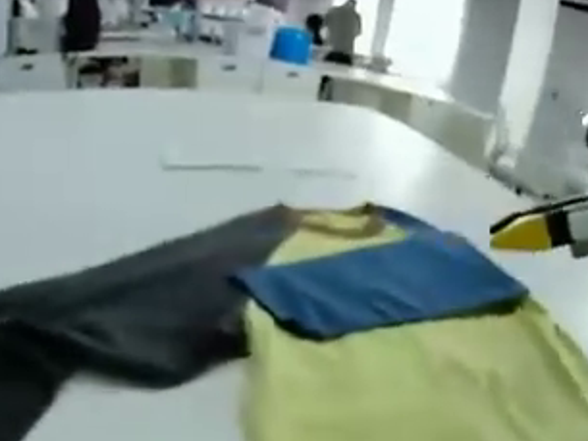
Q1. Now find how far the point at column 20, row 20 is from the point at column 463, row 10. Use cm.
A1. 454.3 cm.

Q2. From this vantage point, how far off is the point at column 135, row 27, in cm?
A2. 518.7 cm.

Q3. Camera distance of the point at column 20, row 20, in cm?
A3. 174.6 cm.

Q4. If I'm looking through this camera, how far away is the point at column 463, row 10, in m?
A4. 4.206 m.

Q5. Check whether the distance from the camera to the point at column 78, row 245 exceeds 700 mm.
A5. Nope.

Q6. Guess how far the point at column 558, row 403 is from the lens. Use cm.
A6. 26.7 cm.

